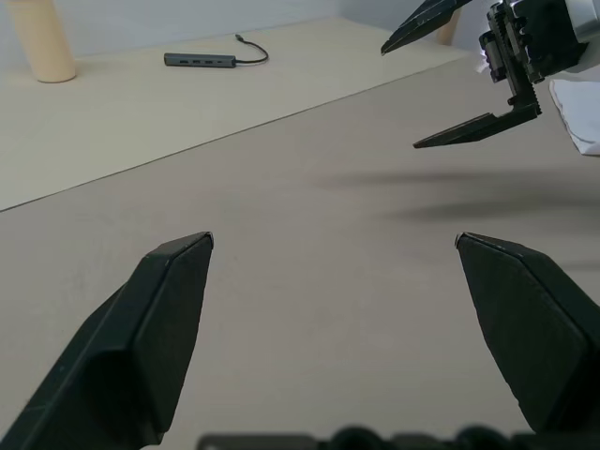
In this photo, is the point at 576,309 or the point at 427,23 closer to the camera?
the point at 576,309

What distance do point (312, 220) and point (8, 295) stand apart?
0.208 metres

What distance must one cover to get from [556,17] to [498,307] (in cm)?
23.0

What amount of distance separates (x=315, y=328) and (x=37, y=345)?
0.157m

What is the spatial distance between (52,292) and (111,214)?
78 mm

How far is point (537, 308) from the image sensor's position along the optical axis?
7.0 cm

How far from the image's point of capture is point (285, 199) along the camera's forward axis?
309 mm

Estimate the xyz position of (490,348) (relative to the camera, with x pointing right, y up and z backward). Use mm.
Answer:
(45, -29, -86)

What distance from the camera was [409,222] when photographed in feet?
0.969

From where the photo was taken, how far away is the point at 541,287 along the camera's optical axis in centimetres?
7.0

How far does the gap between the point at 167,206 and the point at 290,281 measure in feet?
0.408

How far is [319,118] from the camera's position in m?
0.442

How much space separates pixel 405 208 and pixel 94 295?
239 mm

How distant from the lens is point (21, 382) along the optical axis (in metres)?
0.186

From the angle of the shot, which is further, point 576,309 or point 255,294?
point 255,294

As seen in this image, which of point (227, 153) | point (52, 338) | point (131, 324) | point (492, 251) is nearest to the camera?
point (131, 324)

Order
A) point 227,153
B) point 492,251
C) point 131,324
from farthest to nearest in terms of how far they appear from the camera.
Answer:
point 227,153 > point 492,251 > point 131,324

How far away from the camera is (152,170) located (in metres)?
0.336

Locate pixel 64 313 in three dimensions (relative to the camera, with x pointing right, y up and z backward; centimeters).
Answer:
(-14.2, -5.3, -21.9)

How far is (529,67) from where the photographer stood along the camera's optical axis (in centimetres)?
23.2

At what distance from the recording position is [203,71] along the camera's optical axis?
1.842 feet

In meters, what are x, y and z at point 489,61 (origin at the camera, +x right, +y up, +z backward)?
(0.130, 0.113, -0.249)

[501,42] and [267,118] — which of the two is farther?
[267,118]
